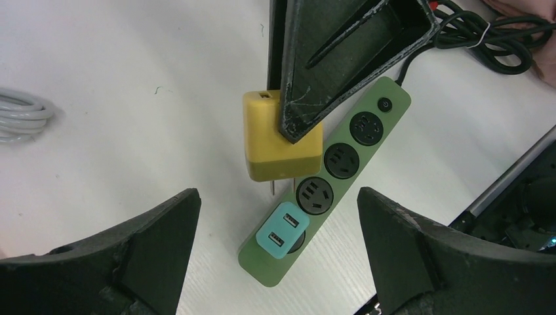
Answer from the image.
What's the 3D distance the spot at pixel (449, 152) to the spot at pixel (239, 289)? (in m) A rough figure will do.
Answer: about 0.28 m
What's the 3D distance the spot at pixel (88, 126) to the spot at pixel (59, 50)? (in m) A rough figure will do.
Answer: about 0.09 m
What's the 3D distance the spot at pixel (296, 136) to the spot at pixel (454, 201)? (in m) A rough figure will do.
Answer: about 0.28 m
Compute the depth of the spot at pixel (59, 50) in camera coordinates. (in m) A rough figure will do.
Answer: about 0.29 m
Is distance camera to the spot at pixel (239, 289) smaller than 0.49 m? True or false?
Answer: true
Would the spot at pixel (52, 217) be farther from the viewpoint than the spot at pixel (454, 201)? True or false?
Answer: false
